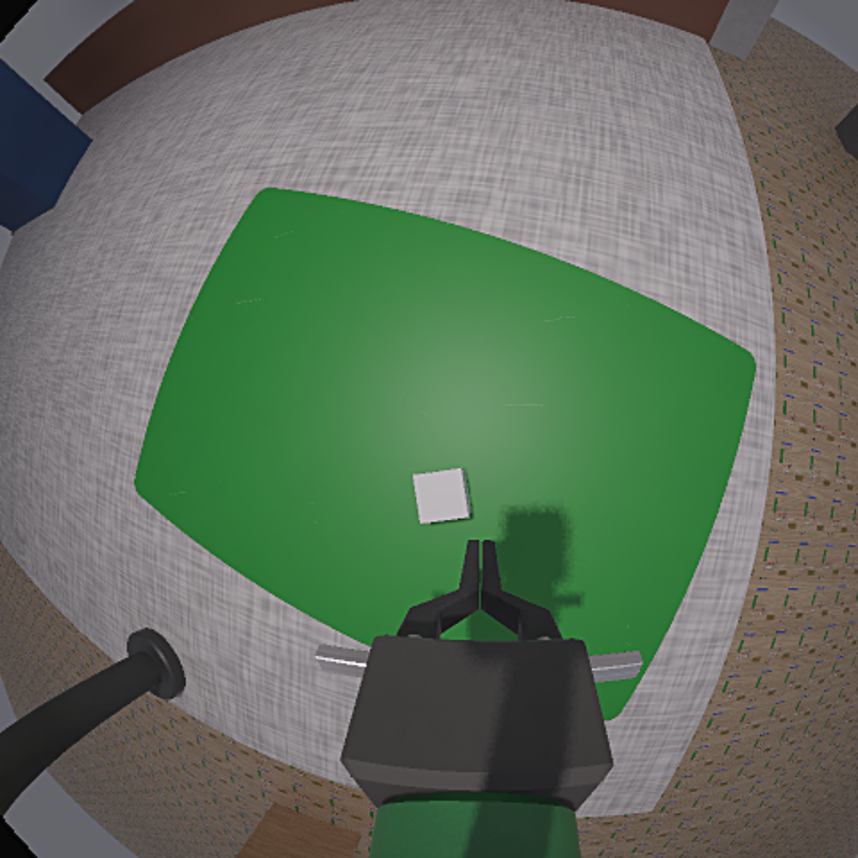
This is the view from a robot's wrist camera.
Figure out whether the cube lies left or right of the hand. left
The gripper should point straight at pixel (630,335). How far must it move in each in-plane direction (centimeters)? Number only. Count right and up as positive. [12.3, 7.6]
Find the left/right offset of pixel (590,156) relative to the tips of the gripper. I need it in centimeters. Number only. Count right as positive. 11.1
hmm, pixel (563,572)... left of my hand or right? right
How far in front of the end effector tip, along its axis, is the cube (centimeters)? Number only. 9.8
